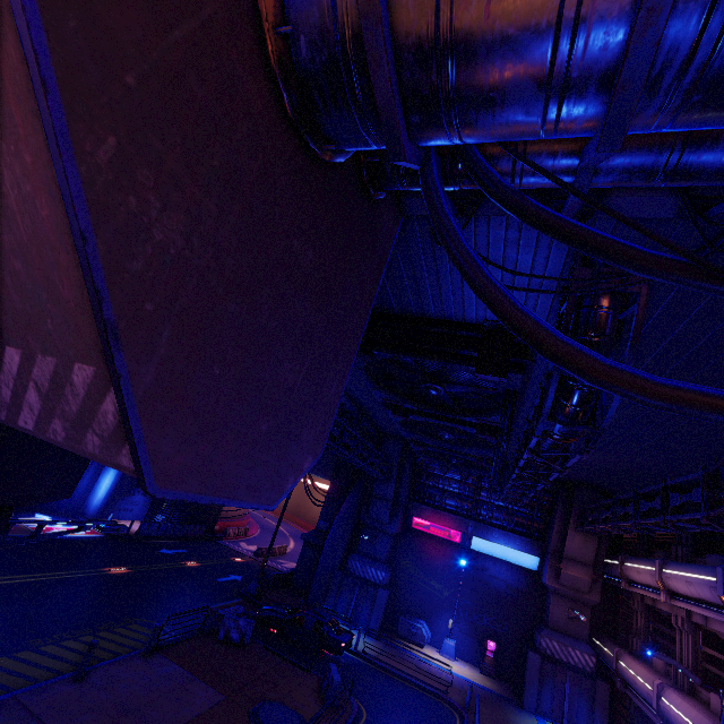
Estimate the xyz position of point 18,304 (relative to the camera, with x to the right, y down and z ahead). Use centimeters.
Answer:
(-229, -38, 242)

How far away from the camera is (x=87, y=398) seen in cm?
246

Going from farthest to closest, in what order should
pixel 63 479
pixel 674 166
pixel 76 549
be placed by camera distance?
pixel 76 549 > pixel 63 479 > pixel 674 166

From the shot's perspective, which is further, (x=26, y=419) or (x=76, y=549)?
(x=76, y=549)

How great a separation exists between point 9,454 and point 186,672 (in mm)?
13273

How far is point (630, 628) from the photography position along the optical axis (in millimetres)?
21234

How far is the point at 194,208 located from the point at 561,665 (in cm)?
2892

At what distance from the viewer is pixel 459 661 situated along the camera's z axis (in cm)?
2444

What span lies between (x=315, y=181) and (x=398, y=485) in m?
26.1

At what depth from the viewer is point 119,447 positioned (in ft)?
8.22

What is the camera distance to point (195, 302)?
2.52 metres

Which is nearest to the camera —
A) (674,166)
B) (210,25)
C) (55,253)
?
(55,253)

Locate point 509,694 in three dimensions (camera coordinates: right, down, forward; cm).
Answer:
(884, 1989, 2169)

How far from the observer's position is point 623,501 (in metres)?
15.7

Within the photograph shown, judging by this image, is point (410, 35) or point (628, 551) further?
point (628, 551)

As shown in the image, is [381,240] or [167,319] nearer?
[167,319]

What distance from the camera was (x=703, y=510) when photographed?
31.5 ft

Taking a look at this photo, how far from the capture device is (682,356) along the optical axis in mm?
8031

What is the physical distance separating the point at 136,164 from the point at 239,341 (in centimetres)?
137

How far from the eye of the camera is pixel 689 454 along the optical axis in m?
13.0

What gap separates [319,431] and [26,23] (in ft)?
13.0

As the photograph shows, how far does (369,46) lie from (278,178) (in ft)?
3.85

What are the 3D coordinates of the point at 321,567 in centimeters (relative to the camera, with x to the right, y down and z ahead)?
(-289, 1480, 2609)
